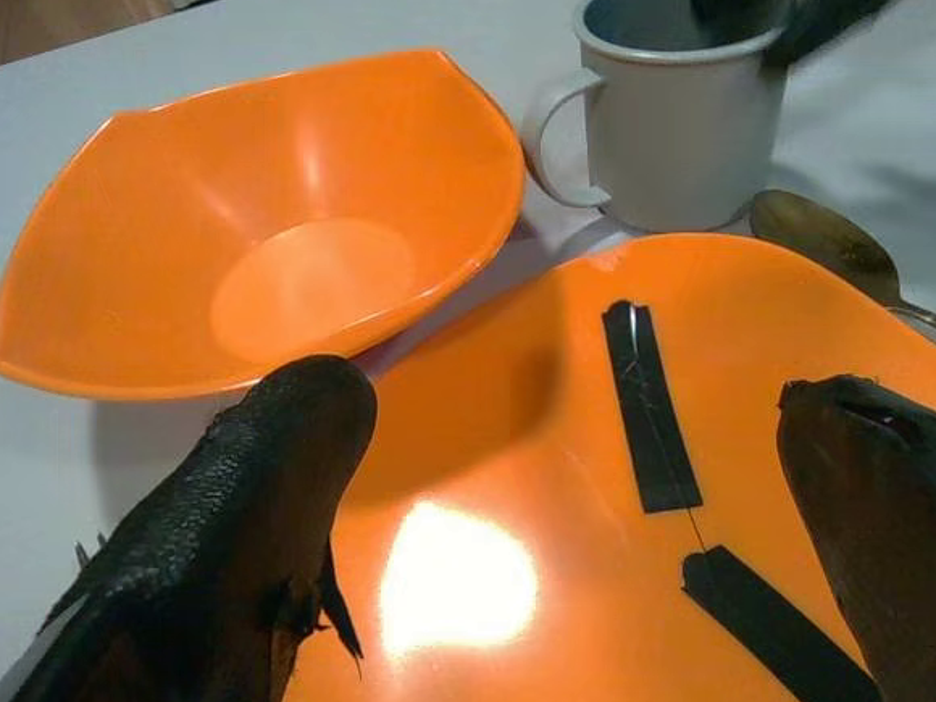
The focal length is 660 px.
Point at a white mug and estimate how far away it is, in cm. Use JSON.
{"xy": [683, 100], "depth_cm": 22.7}
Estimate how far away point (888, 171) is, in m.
0.282
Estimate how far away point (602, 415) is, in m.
0.213
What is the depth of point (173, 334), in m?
0.259
